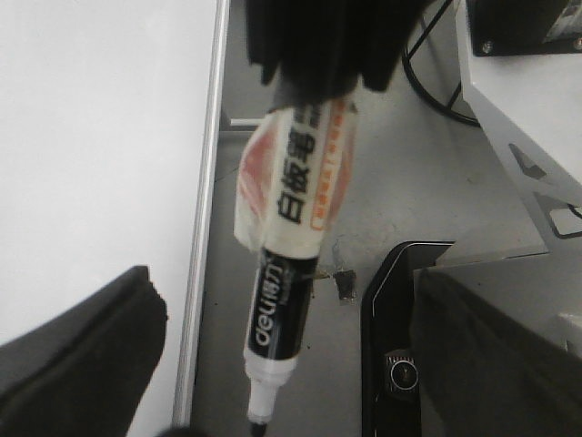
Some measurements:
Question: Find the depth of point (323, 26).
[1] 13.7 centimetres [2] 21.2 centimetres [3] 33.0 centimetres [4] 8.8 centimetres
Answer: 4

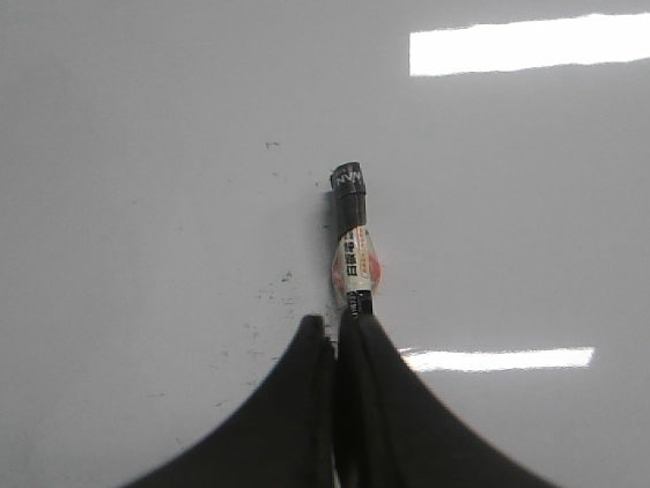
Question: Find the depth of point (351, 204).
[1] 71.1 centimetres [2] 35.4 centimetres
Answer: 2

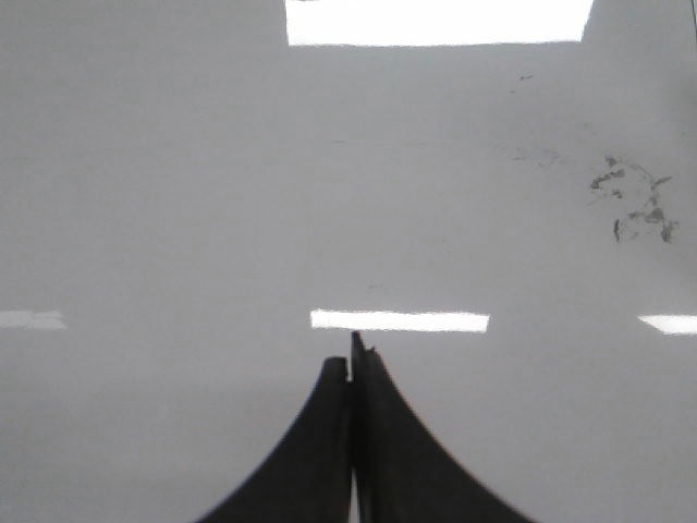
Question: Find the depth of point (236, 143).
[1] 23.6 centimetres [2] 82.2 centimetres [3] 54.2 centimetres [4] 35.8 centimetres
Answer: 4

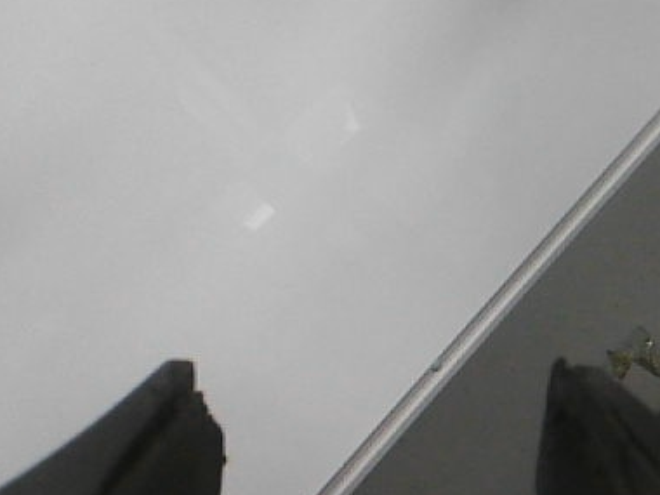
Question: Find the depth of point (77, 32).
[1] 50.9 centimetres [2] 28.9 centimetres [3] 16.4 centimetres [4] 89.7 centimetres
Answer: 2

